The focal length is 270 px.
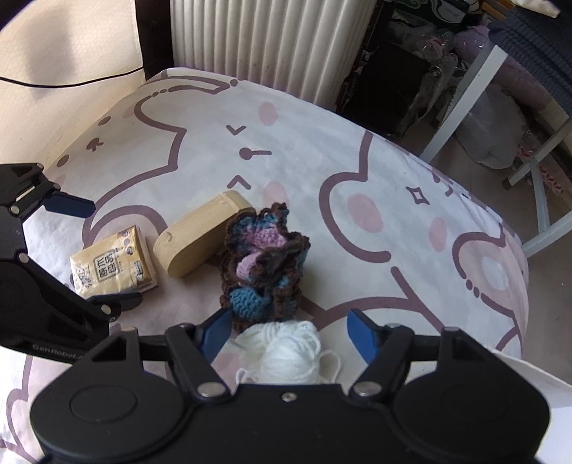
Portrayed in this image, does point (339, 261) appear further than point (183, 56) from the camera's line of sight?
No

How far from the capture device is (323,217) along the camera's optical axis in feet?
0.896

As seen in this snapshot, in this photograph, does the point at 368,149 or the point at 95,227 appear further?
the point at 368,149

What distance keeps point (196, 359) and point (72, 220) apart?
250 millimetres

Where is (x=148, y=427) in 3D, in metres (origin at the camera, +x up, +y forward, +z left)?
(-0.037, 0.037, 0.030)

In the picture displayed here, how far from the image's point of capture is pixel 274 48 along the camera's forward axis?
315 mm

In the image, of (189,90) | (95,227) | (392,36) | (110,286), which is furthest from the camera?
(392,36)

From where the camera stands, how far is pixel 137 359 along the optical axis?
0.062 meters

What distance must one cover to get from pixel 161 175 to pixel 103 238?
0.092 m

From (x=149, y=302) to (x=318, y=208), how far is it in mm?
189

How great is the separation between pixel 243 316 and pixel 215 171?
0.172 m

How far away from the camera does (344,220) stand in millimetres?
278

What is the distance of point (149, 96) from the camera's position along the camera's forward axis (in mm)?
314

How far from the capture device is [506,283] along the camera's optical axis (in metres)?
0.295

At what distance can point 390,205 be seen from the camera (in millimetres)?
306

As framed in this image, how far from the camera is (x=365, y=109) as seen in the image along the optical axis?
56.7 cm

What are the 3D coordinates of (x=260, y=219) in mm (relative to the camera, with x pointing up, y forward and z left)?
(19, 186, 25)
